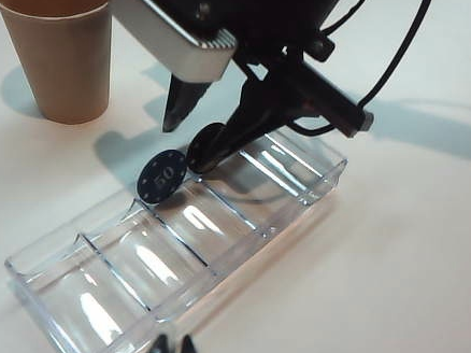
Input: I'd like to know the width of the blue chip seen at (161, 177). In meters, please.
Output: 0.037
Input: Guess how far the blue chip seen at (161, 177) is from the lens. In meters, please.
Output: 0.298
Input: Give an estimate of the distance between the blue chip seen at (161, 177) and the cup seen at (52, 4). In meters, please.
Output: 0.154
